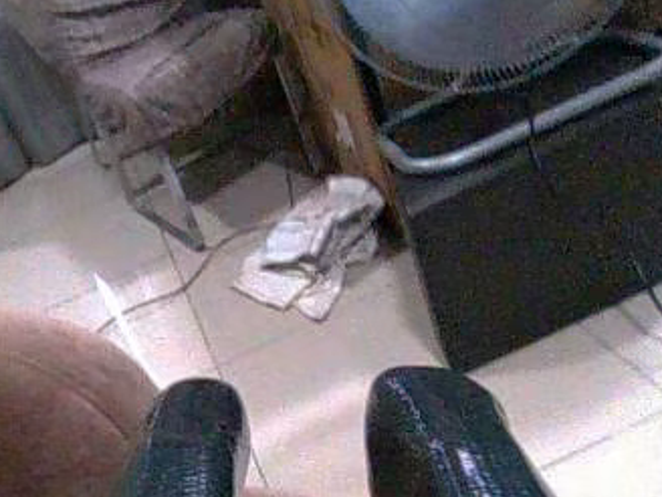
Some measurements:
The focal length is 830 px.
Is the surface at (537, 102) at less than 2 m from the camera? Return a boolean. True
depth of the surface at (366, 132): Approximately 1.46 m.
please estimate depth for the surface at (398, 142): Approximately 1.21 m.
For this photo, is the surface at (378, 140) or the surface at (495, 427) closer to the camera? The surface at (495, 427).
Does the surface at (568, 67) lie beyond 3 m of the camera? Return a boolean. False
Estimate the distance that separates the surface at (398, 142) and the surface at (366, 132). Approximately 0.25 m.
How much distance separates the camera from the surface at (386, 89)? Approximately 1.33 m.
